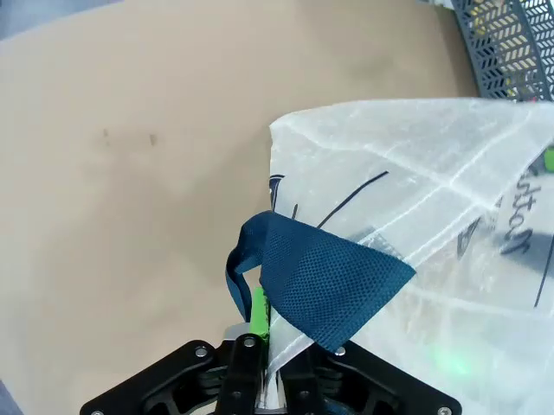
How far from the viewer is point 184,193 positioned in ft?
1.157

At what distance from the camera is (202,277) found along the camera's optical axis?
0.369 meters

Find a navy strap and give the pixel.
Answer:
(316, 280)

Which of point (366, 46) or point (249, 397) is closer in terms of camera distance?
point (249, 397)

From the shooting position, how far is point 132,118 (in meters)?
0.326

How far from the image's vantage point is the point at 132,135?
0.329m

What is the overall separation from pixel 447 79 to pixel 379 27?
14.3cm

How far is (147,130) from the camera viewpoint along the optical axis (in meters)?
0.333

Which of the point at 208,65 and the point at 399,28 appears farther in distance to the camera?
the point at 399,28

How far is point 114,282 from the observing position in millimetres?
343

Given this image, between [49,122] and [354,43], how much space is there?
1.336ft

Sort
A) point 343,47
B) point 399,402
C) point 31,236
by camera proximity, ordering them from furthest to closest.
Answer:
1. point 343,47
2. point 31,236
3. point 399,402

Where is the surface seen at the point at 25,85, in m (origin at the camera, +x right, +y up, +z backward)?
(-0.317, 0.160, -0.280)

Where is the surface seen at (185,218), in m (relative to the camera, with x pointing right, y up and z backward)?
(-0.106, -0.007, -0.356)

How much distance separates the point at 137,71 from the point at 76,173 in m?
0.140

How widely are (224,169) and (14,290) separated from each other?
337mm

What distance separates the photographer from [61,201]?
0.315 metres

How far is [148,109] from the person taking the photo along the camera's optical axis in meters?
0.330
